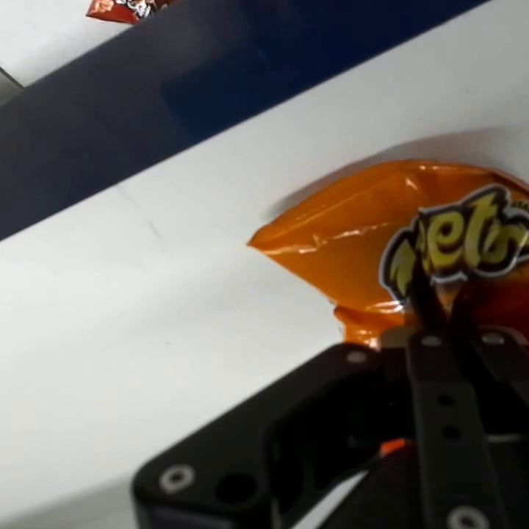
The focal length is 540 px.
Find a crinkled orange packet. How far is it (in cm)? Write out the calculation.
Position in the image: (455, 217)
Endpoints: (413, 160), (452, 299)
Span in pixels = √((452 - 413)² + (299 - 160)²) = 144 px
Real span ≈ 4.0 cm
Distance from the camera = focal length × real span / span in pixels = 540 × 4.0 / 144 = 15.0 cm
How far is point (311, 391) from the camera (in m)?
0.11
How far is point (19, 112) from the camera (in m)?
0.19
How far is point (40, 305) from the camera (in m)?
0.19
